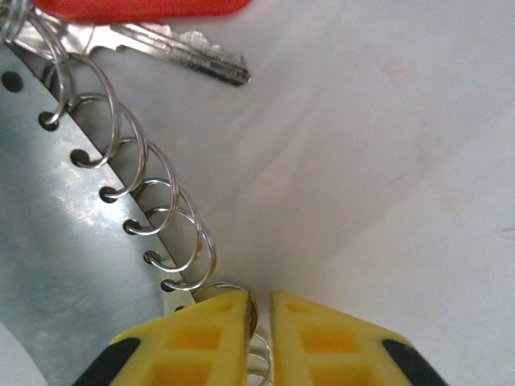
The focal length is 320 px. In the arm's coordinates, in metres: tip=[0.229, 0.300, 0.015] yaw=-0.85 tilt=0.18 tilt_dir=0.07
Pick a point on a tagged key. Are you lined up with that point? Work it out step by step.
Tagged key: pixel (173, 56)
Spot straight below the gripper: (260, 304)
Offset right in the picture ≈ -0.020 m
Offset up in the picture ≈ 0.068 m
Picture right, in the arm's axes = (cos(yaw), sin(yaw)) = (cos(-0.85), sin(-0.85)) = (0.660, -0.751)
Picture up, in the arm's axes = (-sin(yaw), cos(yaw)) = (0.751, 0.660)
Move = offset right · picture right + offset up · picture up = -0.020 · (0.660, -0.751) + 0.068 · (0.751, 0.660) = (0.038, 0.060) m
Target = tip + move = (0.229, 0.300) + (0.038, 0.060) = (0.267, 0.360) m
Distance to move = √(0.038² + 0.060²) = 0.071 m
Lined up (within 0.02 m)? 0.071 ≥ 0.02, so no
